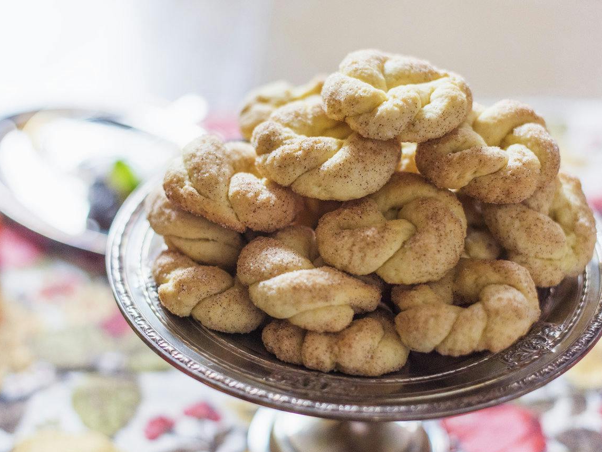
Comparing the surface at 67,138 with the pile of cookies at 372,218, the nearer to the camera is the pile of cookies at 372,218.
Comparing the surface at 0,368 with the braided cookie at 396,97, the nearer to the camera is the braided cookie at 396,97.
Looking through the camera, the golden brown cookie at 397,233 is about 47.4 cm away.
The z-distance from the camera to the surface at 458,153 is 47.2 cm.
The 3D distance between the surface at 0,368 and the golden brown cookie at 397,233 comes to 27.2 cm.
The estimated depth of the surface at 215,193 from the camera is 48.7 cm.
